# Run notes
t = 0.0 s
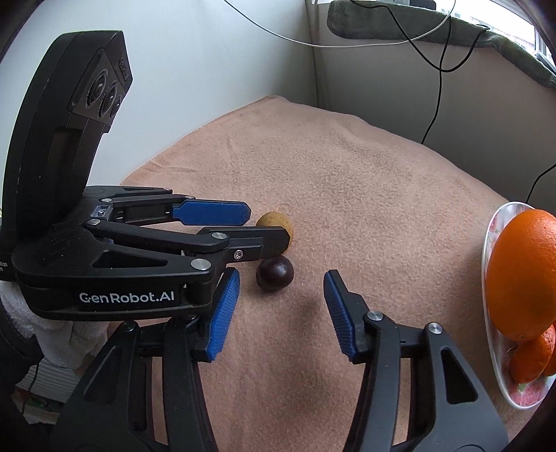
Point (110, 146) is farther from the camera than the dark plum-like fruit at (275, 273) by 77 mm.
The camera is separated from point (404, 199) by 162 mm.
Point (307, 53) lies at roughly 351 mm from the camera.
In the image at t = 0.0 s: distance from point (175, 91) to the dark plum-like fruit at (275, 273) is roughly 275 mm
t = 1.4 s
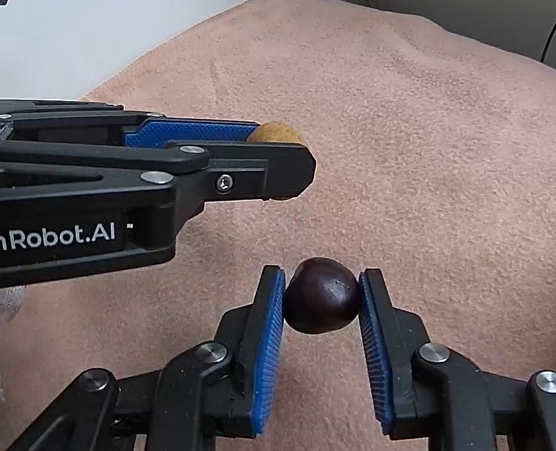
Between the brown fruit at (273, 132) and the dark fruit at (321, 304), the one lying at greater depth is the brown fruit.
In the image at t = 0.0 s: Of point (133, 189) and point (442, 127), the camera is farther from point (442, 127).
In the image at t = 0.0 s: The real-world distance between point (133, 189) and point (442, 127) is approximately 428 mm.
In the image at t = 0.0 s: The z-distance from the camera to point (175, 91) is 234 mm.
